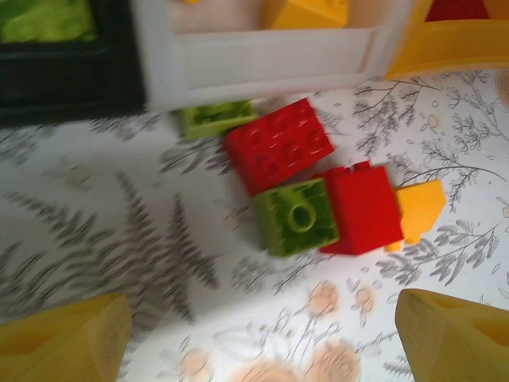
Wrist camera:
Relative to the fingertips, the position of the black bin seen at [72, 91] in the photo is higher.
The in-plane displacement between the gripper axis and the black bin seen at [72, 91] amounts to 6.7cm to the left and 5.6cm up.
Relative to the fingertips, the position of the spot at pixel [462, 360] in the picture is lower.
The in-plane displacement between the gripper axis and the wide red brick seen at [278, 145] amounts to 0.8cm to the right and 2.6cm up.
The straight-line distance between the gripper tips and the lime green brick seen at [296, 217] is 6.4cm.
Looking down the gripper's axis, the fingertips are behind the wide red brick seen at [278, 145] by 7.5cm.
